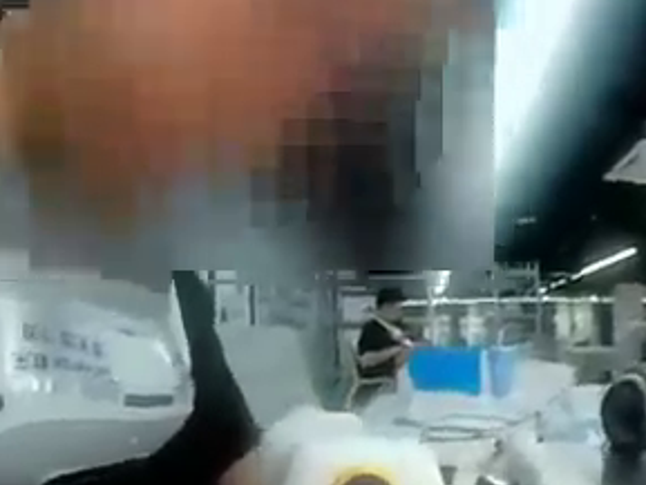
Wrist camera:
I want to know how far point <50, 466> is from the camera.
139 millimetres from the camera.
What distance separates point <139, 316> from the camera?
About 195 millimetres.
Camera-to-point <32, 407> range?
Depth: 128 millimetres.
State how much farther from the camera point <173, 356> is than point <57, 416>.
Close to 77 millimetres.
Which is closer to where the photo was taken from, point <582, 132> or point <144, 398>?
Point <144, 398> is the nearer one.
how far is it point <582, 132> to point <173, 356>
Around 3801 millimetres.
